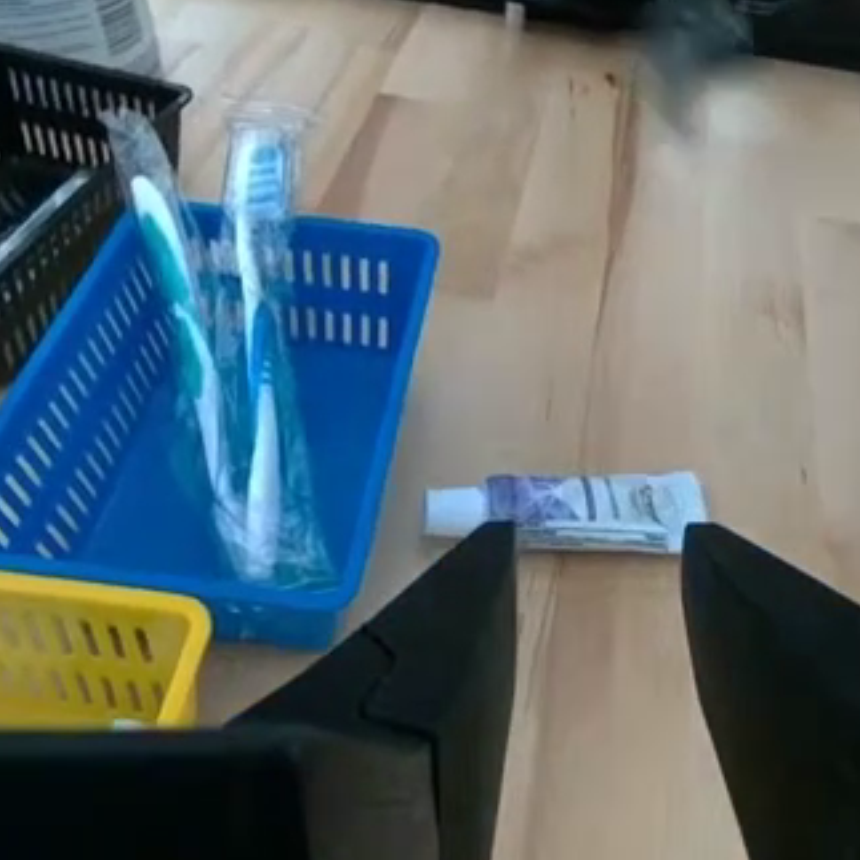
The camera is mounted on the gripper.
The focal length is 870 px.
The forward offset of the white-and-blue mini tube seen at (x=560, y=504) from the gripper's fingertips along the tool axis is 16 cm.
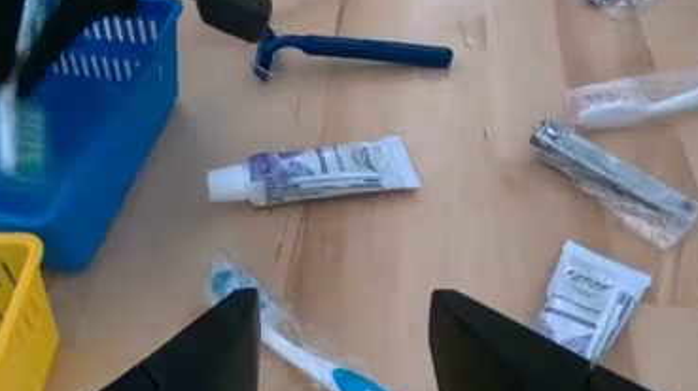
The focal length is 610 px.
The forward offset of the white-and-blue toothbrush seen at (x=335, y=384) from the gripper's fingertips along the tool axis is 10 cm.
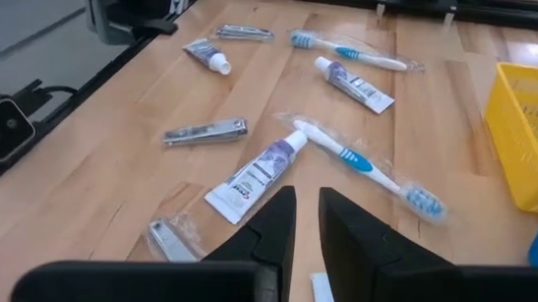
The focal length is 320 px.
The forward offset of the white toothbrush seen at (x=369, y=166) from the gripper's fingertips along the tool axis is 16 cm.
